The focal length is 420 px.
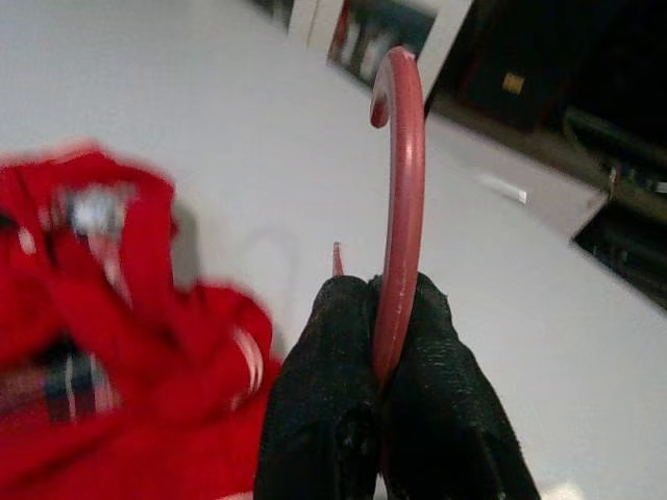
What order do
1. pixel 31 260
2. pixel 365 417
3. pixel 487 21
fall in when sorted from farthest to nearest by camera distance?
pixel 487 21, pixel 31 260, pixel 365 417

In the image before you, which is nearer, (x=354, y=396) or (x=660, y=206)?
(x=354, y=396)

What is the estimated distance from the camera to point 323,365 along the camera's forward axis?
0.200 feet

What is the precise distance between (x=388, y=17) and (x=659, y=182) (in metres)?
0.83

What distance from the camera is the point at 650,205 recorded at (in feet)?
3.44

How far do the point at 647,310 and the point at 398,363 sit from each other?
607 mm

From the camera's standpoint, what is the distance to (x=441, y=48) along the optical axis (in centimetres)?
102.5

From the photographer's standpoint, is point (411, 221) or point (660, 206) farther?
point (660, 206)

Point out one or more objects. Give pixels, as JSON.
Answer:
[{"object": "pink hanger", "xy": [401, 198]}]

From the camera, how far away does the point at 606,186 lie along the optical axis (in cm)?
105.4

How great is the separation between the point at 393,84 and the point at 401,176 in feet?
0.06

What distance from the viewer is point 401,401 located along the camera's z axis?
63 millimetres

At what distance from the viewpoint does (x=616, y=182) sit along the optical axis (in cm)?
105.3

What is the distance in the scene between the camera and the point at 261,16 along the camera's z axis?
0.96 m

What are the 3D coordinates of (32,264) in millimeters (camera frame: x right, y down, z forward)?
(-181, 12, 247)

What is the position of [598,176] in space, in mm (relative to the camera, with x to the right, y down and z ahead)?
(665, -172, 1054)

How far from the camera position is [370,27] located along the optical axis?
1084 millimetres

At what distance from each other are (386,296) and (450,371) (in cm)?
1.4
